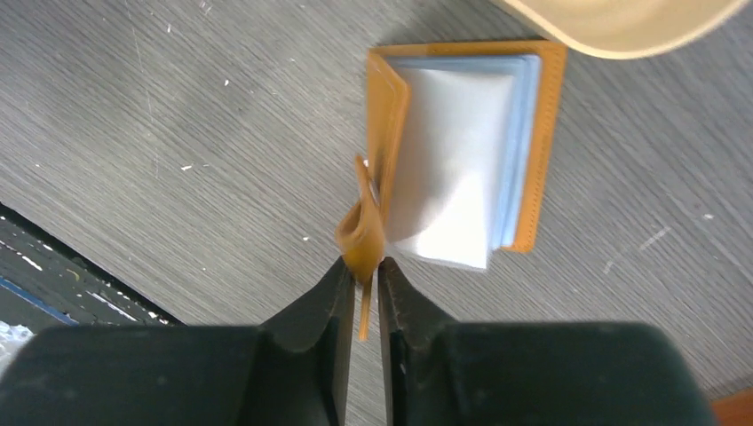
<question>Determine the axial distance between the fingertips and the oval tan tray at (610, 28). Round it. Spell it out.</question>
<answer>Three inches</answer>
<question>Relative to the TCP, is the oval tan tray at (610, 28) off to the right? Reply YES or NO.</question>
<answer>YES</answer>
